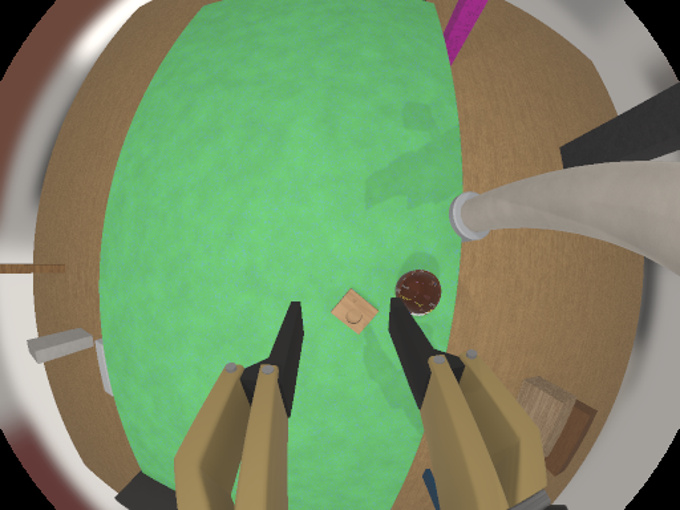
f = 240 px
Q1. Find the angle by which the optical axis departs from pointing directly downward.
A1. 2°

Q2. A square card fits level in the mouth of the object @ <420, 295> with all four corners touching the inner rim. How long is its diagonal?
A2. 0.063 m

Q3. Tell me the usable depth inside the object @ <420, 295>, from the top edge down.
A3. 0.058 m

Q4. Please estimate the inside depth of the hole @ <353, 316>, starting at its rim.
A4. 0.008 m

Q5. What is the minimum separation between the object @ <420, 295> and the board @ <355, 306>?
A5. 0.036 m

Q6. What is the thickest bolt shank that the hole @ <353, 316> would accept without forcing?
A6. 0.026 m

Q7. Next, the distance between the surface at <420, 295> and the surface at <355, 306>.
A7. 0.112 m

